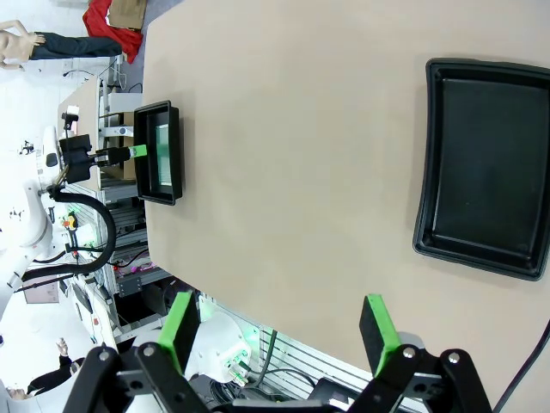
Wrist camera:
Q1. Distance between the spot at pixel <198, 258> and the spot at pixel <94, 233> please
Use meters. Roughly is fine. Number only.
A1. 1.22

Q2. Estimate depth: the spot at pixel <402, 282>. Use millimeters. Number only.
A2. 328

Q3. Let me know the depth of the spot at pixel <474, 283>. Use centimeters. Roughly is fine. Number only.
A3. 27

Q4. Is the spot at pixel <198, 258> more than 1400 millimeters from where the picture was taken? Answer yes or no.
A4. No

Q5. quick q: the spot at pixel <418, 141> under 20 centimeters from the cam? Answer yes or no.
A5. No

